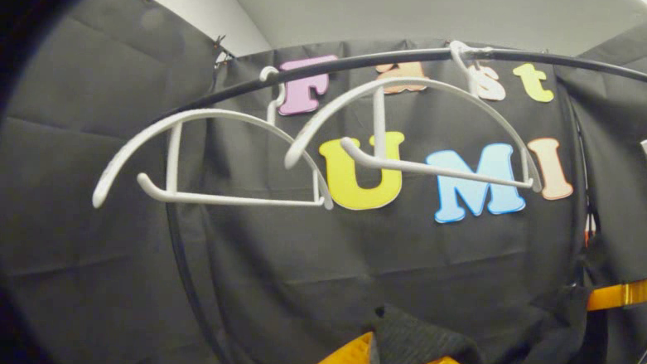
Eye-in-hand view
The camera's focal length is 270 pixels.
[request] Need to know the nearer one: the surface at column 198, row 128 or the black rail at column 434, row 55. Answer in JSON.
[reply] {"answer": "black rail at column 434, row 55"}
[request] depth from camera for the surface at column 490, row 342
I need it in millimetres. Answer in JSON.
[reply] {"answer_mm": 615}
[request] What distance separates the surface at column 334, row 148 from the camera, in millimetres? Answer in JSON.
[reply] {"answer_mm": 1038}
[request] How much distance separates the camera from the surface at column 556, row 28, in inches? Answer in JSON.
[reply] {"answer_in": 56.2}
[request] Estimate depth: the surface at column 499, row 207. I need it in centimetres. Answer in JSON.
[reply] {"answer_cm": 84.2}
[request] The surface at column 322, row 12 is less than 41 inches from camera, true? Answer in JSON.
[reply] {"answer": false}
